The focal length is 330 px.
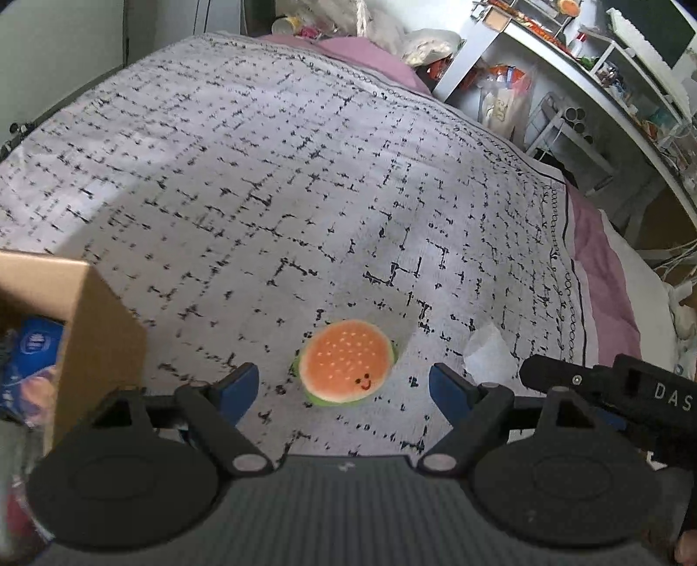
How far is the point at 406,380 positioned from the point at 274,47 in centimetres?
55.1

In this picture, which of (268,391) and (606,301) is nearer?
(268,391)

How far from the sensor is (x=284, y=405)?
0.613 feet

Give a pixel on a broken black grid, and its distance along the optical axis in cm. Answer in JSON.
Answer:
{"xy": [262, 174], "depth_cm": 28.0}

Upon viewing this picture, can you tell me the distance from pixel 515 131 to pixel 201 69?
0.803 m

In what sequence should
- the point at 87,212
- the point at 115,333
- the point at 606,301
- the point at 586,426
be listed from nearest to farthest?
the point at 586,426
the point at 115,333
the point at 87,212
the point at 606,301

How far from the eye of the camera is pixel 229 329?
0.202 metres

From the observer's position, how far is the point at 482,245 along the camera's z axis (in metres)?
0.308

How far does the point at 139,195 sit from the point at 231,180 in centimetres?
8.6

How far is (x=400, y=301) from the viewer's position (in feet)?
0.804

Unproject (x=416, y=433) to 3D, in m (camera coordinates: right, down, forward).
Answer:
(0.047, 0.096, 0.199)

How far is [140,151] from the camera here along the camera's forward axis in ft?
0.851

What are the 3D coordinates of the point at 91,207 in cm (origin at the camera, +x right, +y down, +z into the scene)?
(-22.5, -7.4, 21.5)

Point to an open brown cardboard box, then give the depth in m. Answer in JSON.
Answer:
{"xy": [87, 322], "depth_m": 0.104}

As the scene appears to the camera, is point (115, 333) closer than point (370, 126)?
Yes

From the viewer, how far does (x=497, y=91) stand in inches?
27.07

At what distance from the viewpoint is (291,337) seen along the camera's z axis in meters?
0.210

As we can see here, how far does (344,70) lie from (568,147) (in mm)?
858

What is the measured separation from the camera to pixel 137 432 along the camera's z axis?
60 millimetres
